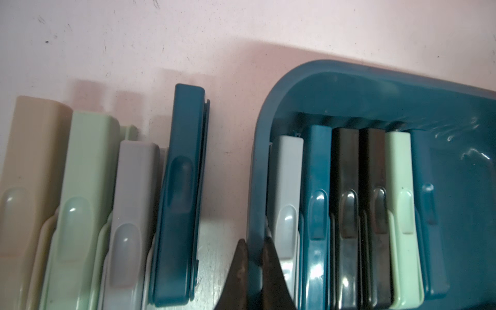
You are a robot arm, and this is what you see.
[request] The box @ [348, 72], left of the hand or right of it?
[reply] Right.
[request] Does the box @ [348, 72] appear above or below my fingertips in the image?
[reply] Above.
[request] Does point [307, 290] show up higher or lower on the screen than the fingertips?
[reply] Lower.
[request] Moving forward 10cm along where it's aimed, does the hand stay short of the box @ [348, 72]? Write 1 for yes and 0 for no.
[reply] 0
